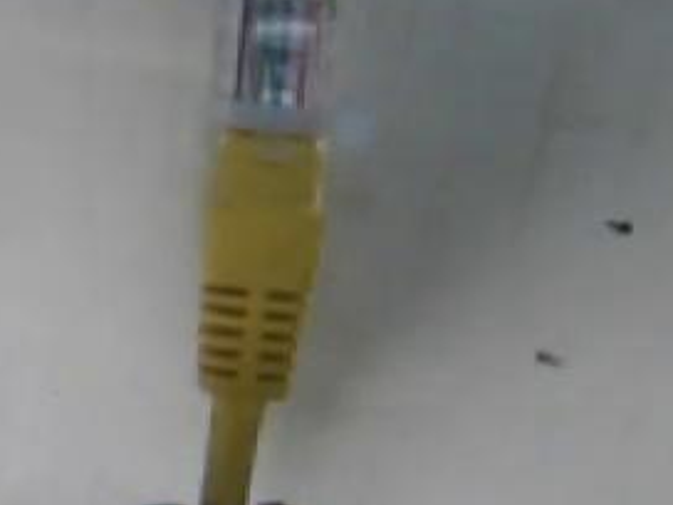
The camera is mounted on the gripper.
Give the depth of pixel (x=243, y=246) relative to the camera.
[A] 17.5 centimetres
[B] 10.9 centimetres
B
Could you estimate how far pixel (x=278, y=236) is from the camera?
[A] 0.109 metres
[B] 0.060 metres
A
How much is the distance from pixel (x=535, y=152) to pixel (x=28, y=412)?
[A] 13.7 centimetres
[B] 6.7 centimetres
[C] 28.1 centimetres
B
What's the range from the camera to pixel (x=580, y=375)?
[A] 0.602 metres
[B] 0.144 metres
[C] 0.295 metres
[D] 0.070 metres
B
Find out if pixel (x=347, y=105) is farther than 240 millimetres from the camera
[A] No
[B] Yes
A
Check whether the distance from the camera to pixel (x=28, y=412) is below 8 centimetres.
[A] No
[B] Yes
A
